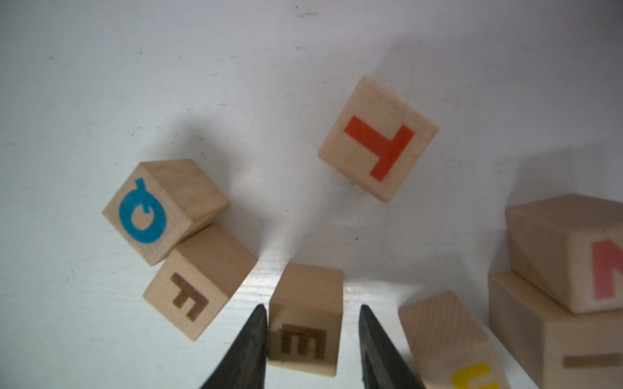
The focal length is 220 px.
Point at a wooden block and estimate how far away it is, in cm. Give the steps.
Pixel: (377, 141)
Edge pixels: (340, 114), (413, 165)
Size in pixels = sqrt((413 - 340)^2 + (165 - 114)^2) = 89 px
Real size ≈ 2.9 cm
Distance from the camera = focal length * real size / size in pixels = 220 * 2.9 / 89 = 7.2 cm
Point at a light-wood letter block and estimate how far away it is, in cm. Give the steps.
Pixel: (208, 265)
Edge pixels: (170, 254), (227, 300)
Size in pixels = sqrt((227 - 170)^2 + (300 - 254)^2) = 73 px
Real size ≈ 2.9 cm
Distance from the camera = focal length * real size / size in pixels = 220 * 2.9 / 73 = 8.7 cm
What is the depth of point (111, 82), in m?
0.11
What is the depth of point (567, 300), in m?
0.08
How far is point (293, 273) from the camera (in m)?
0.11
